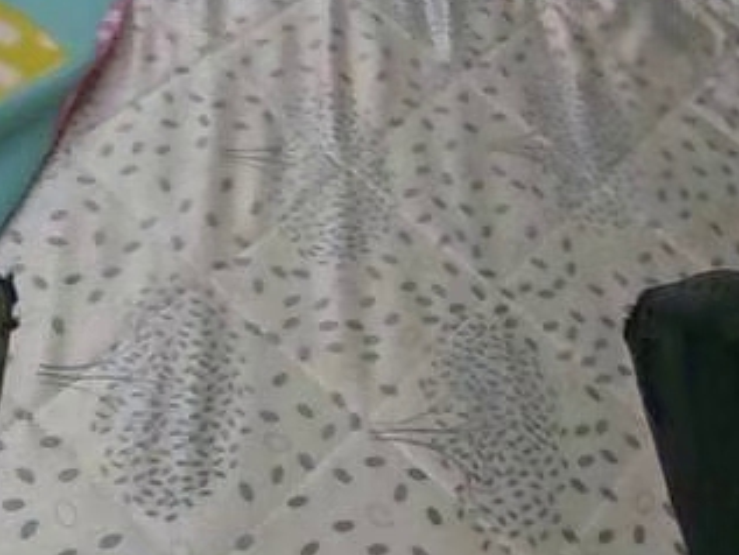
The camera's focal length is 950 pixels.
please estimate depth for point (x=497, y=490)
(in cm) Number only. 42.4
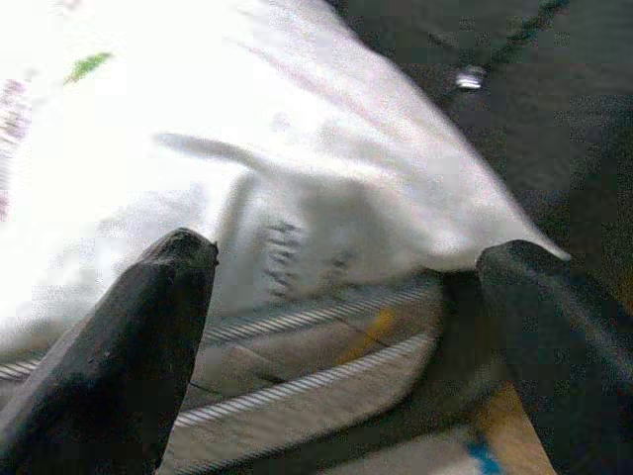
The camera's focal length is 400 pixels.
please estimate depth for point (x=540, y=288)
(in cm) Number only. 7.6
